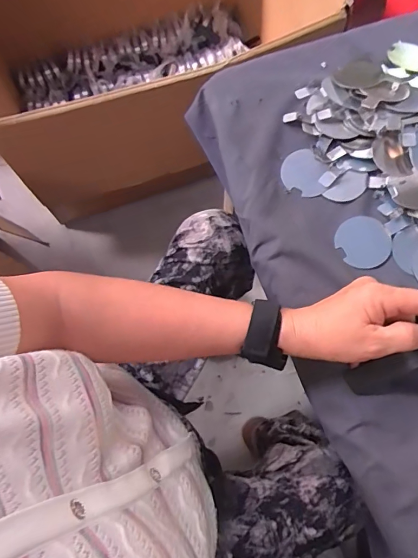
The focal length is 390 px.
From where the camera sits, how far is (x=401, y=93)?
0.436 meters

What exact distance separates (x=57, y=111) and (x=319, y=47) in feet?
1.281

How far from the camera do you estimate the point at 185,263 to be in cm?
46.7

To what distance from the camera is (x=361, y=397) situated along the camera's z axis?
1.182 feet

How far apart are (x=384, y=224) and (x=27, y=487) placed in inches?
15.11

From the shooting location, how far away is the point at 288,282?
1.311 ft

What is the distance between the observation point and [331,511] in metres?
0.388

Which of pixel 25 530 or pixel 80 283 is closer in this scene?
pixel 25 530

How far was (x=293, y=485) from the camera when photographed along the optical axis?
1.329 ft

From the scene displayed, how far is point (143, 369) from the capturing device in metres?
0.478

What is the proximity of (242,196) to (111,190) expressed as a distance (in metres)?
0.446

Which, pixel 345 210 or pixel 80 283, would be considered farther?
pixel 345 210

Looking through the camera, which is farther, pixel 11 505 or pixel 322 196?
pixel 322 196

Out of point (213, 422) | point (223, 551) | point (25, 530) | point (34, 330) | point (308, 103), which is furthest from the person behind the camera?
point (213, 422)

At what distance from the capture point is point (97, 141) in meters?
0.683

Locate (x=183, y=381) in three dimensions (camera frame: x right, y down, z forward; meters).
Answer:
(-0.034, 0.134, 0.518)

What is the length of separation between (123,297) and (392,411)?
10.22 inches

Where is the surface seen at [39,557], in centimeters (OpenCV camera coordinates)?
(-8.4, 13.8, 19.5)

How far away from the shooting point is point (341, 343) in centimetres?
31.8

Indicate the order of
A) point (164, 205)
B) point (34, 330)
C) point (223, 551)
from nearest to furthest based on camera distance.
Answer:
1. point (34, 330)
2. point (223, 551)
3. point (164, 205)

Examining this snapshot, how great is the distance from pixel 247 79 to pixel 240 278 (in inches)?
9.15

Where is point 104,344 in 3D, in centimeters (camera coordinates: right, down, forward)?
(-8.9, 5.6, 33.5)

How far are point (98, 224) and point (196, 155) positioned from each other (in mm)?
314
